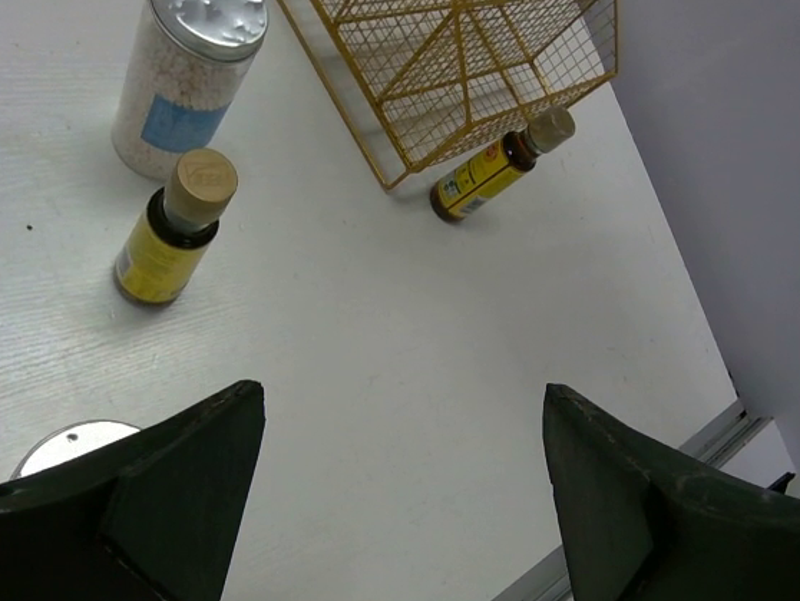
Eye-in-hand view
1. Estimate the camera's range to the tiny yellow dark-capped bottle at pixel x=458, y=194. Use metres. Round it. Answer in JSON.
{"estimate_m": 0.51}
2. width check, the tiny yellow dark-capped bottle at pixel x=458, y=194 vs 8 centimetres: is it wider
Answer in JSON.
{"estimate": false}
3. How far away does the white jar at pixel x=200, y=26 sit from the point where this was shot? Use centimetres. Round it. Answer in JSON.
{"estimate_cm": 28}
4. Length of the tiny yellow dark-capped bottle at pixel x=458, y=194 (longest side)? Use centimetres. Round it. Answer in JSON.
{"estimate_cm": 15}
